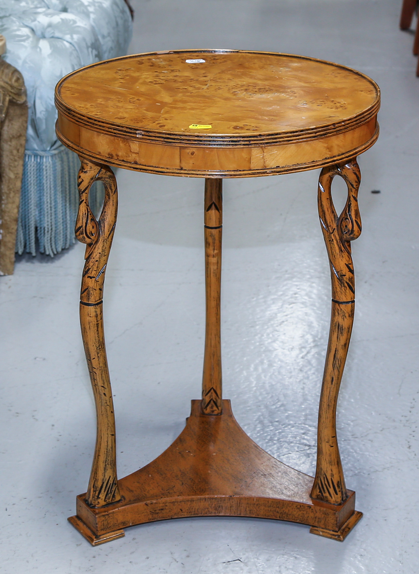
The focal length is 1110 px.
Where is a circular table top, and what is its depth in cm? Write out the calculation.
Pixel: (216, 112)
Endpoints: (58, 109), (375, 114)
Size in the image = √((375 − 58)² + (114 − 109)²) = 317 px
Actual size ≈ 41.7 cm
Depth = focal length × actual size / size in the image = 1110 × 41.7 / 317 = 146.0 cm
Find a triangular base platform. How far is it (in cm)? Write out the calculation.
Pixel: (215, 484)
Endpoints: (77, 498), (351, 491)
Size in the image = √((351 − 77)² + (498 − 491)²) = 274 px
Actual size ≈ 42.0 cm
Depth = focal length × actual size / size in the image = 1110 × 42.0 / 274 = 170.1 cm
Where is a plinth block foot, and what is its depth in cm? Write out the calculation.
Pixel: (92, 535)
Endpoints: (68, 521), (121, 537)
Size in the image = √((121 − 68)² + (537 − 521)²) = 55 px
Actual size ≈ 8.4 cm
Depth = focal length × actual size / size in the image = 1110 × 8.4 / 55 = 169.5 cm
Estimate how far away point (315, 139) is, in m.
1.396
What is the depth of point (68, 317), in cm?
226.9
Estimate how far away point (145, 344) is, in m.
2.176
